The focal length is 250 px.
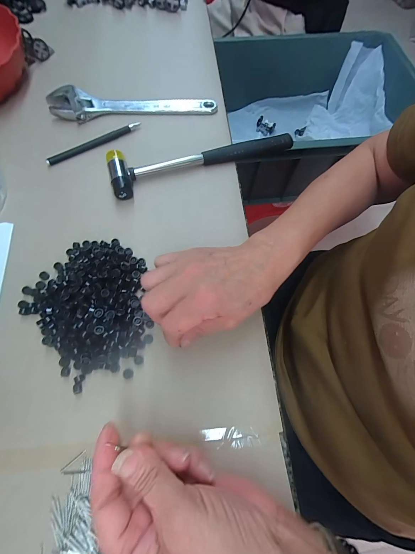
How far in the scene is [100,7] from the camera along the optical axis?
47.7cm

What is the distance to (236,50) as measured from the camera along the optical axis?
60.1 centimetres

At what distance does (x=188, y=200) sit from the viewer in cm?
32.5

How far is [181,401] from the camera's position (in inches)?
9.29

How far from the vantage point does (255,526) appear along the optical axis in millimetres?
139

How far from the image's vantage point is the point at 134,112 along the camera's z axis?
1.210 ft

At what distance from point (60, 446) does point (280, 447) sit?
0.630 ft

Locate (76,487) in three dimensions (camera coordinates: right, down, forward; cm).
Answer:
(-10.8, 17.5, 20.7)

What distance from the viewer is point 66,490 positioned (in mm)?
207

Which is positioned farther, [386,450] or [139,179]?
[139,179]

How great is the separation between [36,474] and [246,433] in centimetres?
18.0

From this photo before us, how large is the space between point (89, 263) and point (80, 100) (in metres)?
0.264

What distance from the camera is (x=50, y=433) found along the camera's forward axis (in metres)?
0.220

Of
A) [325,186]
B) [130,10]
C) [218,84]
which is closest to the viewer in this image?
[325,186]

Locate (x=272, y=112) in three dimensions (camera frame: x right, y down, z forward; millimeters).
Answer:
(189, -480, 729)

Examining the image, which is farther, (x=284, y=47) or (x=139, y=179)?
(x=284, y=47)

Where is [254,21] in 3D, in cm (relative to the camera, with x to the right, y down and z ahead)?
(12.8, -70.3, 68.6)

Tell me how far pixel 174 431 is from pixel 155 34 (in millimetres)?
699

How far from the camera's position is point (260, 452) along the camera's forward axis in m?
0.220

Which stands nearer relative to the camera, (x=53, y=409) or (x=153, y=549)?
(x=153, y=549)

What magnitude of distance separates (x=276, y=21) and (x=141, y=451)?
3.244 feet

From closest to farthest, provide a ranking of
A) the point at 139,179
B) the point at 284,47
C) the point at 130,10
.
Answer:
the point at 139,179, the point at 130,10, the point at 284,47

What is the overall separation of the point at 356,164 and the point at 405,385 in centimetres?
24.4
